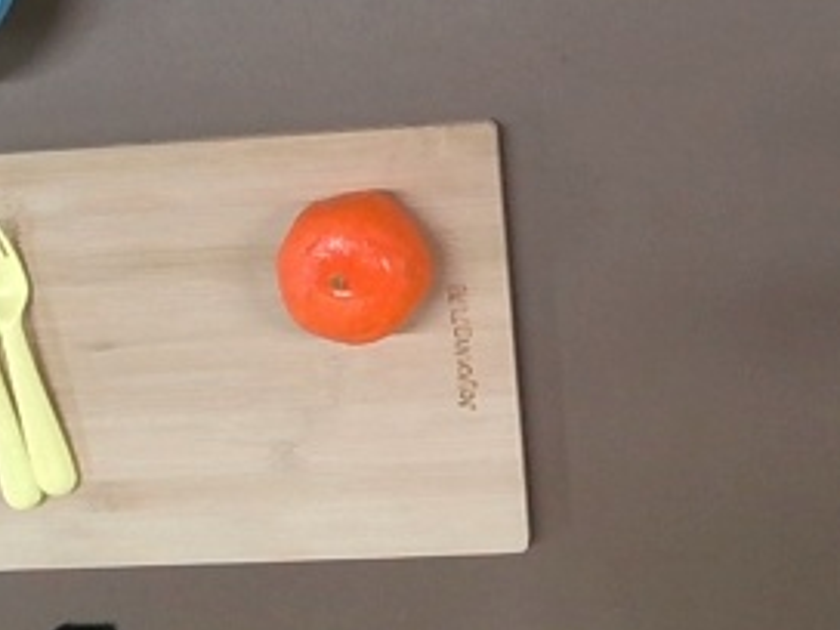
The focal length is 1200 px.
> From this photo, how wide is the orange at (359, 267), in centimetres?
7.6 cm
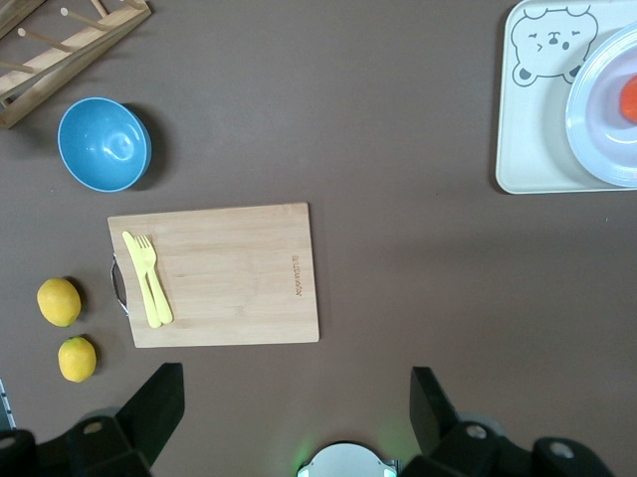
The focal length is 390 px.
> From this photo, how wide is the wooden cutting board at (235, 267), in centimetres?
32.4 cm
